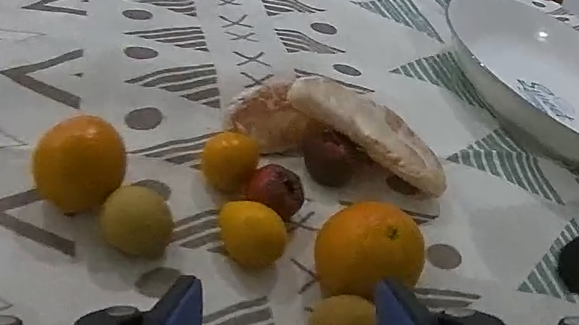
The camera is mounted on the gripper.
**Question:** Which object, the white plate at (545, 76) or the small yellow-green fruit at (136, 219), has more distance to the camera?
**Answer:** The white plate

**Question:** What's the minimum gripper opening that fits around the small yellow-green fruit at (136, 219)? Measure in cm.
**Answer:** 2.7 centimeters

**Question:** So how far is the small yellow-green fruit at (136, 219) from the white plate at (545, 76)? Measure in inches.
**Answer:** 14.0 inches

